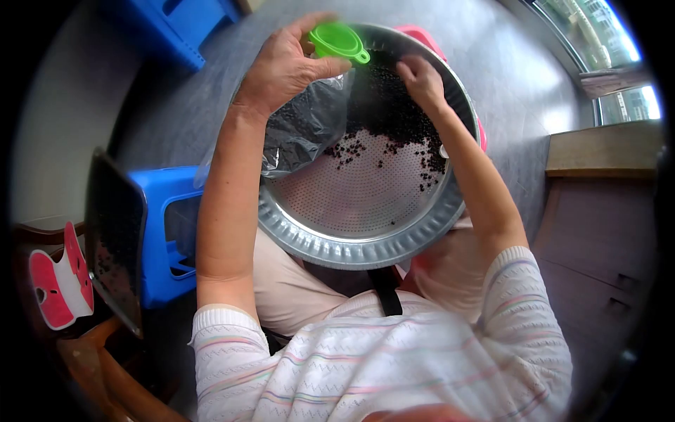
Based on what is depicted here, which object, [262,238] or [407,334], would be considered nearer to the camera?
[407,334]

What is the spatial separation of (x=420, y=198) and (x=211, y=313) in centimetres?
41.1

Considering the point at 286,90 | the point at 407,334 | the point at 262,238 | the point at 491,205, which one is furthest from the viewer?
the point at 262,238

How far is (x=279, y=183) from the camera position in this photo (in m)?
0.420

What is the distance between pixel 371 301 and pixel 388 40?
533 mm

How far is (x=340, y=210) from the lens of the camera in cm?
42.8

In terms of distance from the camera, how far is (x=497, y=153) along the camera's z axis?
774mm

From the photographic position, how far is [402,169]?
0.425 metres

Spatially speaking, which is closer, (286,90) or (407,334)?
(286,90)

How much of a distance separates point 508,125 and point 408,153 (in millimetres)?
742

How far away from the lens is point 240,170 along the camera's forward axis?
18.7 centimetres

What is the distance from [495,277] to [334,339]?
0.639ft

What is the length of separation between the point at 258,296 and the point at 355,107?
38.1 cm

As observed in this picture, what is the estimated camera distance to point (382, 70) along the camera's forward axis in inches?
15.23

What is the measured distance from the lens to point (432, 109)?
0.945 feet

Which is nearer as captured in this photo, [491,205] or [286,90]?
[286,90]

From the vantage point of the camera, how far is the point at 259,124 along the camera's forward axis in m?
0.181

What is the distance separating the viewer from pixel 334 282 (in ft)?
2.607

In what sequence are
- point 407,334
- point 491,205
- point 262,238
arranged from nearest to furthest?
1. point 407,334
2. point 491,205
3. point 262,238

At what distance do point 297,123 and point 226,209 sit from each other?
0.595 ft

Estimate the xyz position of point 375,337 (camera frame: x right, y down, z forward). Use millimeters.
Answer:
(39, 154, 214)

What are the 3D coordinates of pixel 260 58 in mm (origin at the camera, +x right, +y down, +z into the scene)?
(-71, -128, 150)

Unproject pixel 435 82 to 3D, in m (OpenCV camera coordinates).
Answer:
(0.150, -0.194, 0.283)
